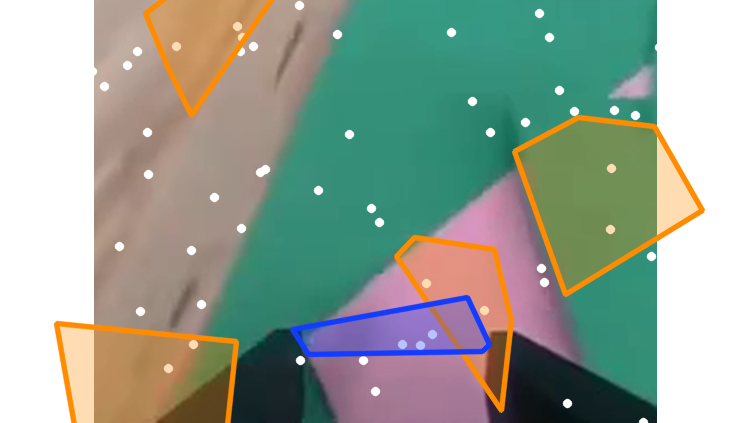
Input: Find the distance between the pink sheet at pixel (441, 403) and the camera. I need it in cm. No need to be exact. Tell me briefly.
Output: It's about 12 centimetres away.
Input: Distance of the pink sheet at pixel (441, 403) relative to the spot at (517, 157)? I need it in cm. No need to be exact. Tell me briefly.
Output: Estimated: 5 centimetres.
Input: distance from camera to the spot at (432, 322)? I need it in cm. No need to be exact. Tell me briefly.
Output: About 12 centimetres from the camera.
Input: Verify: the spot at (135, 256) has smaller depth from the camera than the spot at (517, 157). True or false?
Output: True
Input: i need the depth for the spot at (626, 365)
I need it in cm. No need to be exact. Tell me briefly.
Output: Looks like 12 centimetres.
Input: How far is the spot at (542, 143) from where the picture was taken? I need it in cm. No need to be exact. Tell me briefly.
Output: I'd estimate 14 centimetres.
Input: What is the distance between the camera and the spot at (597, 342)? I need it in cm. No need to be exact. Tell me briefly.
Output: Close to 12 centimetres.
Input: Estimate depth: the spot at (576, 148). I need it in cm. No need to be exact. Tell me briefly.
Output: About 14 centimetres from the camera.
